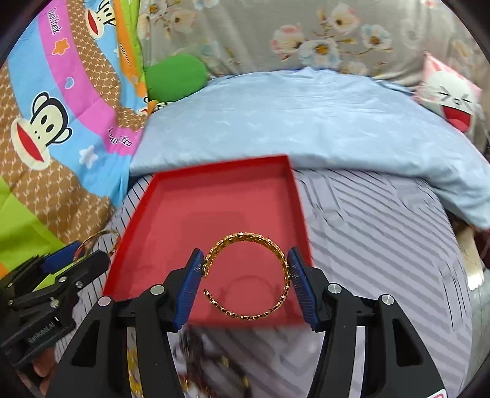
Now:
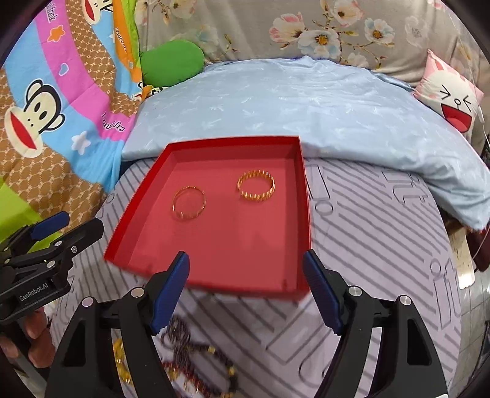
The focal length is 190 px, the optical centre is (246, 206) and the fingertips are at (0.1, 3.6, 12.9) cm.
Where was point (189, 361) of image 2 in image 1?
[202, 373]
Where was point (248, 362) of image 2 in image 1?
[263, 372]
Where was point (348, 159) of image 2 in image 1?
[354, 168]
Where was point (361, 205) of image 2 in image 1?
[369, 213]
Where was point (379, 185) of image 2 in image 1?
[386, 192]
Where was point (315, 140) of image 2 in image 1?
[321, 150]
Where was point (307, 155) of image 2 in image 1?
[314, 166]
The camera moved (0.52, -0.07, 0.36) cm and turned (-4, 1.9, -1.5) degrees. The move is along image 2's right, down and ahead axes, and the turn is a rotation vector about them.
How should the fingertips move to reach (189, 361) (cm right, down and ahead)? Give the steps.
In image 1: (202, 373)
Lens distortion: too large to triangulate
Depth ~ 14.4 cm
Right of the camera ~ -6.0 cm
Down from the camera ~ 16.5 cm
Offset = (right, down, depth) - fingertips = (-6.0, 16.5, 14.4) - (0.1, 3.6, 12.9) = (-6.1, 12.9, 1.5) cm
Would closing now pinch that exact spot? no
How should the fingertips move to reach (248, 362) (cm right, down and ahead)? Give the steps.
In image 1: (263, 372)
Lens distortion: too large to triangulate
Depth ~ 14.2 cm
Right of the camera ~ 0.3 cm
Down from the camera ~ 15.7 cm
Offset = (right, down, depth) - fingertips = (0.3, 15.7, 14.2) - (0.1, 3.6, 12.9) = (0.2, 12.1, 1.3) cm
Would closing now pinch that exact spot? no
